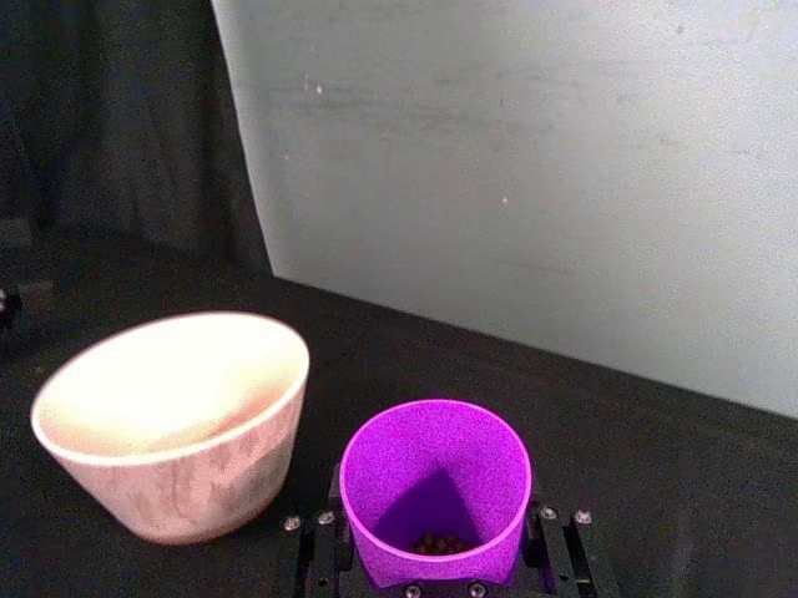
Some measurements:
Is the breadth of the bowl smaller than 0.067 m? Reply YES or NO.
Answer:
NO
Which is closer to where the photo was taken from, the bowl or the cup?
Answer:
cup
